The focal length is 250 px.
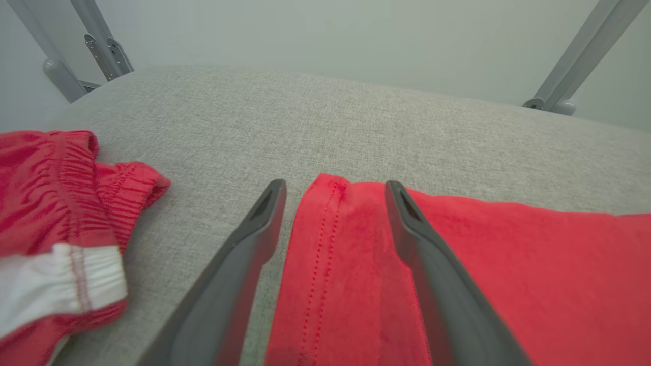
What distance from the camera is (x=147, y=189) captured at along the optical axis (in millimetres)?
120

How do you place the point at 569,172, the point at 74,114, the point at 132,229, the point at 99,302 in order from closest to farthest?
1. the point at 99,302
2. the point at 132,229
3. the point at 569,172
4. the point at 74,114

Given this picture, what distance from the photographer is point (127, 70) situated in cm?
63.3

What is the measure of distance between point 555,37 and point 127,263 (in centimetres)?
62.9

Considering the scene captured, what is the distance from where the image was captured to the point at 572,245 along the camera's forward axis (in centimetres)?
12.1

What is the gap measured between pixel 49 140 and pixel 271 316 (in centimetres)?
13.2

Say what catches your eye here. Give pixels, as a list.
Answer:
- red hem (325,244)

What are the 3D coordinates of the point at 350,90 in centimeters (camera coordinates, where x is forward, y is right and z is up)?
(23.3, 2.4, 7.9)

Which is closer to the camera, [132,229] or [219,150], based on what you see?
[132,229]

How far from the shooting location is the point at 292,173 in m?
0.15

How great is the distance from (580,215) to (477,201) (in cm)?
5.9

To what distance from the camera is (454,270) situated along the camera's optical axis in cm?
6.6

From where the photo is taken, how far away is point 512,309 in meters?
0.10

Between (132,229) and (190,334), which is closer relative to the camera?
(190,334)

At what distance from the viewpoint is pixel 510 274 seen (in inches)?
4.39

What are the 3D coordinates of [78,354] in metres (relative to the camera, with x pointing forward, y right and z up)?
(0.090, -0.098, -0.072)

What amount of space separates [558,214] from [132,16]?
0.78 metres

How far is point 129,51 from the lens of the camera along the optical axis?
0.60 meters
